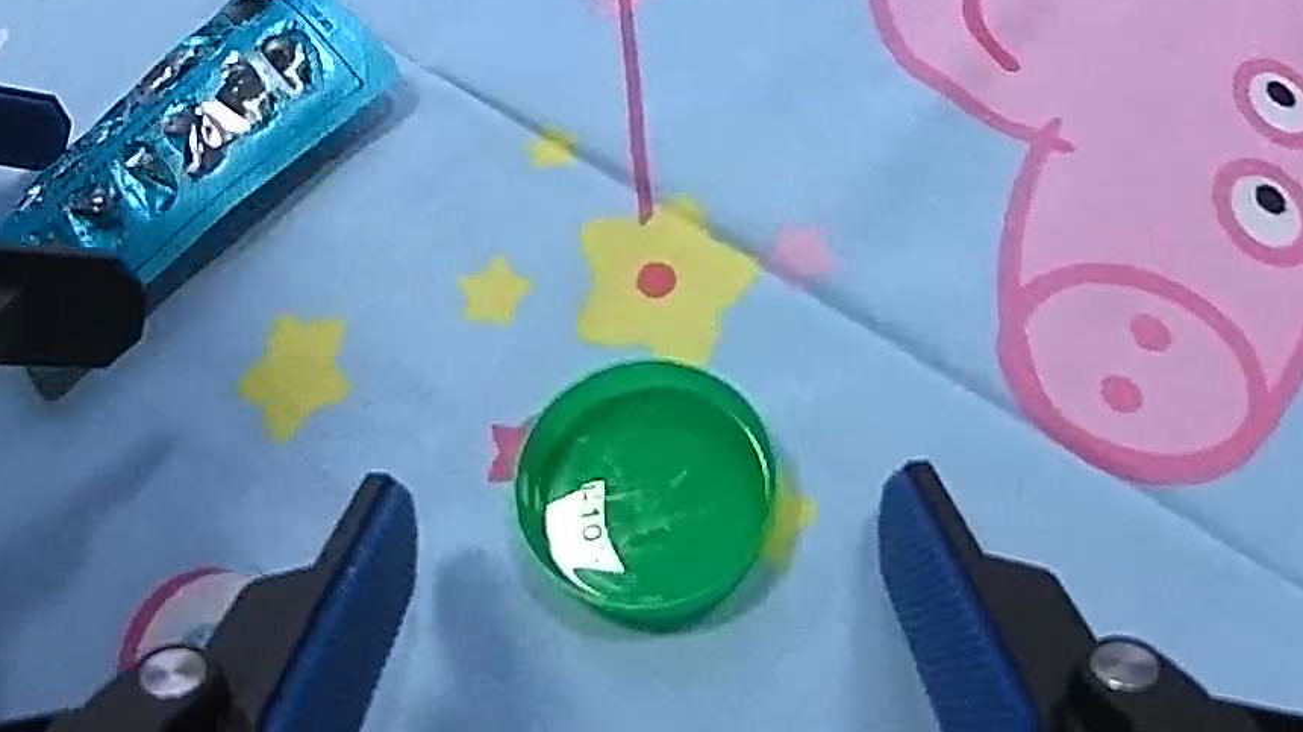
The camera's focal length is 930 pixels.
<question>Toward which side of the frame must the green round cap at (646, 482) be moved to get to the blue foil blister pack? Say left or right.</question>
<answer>left</answer>
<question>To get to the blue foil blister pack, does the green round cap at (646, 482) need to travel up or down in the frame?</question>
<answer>up</answer>
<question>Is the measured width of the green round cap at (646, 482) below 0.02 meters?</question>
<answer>nope</answer>
